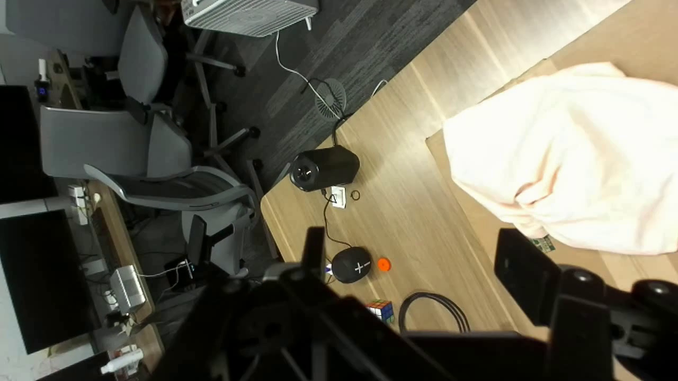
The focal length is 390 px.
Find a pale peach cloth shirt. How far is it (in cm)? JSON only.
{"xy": [609, 159], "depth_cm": 45.3}
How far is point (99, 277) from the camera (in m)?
2.691
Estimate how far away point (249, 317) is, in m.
0.109
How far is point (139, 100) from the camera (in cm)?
226.2
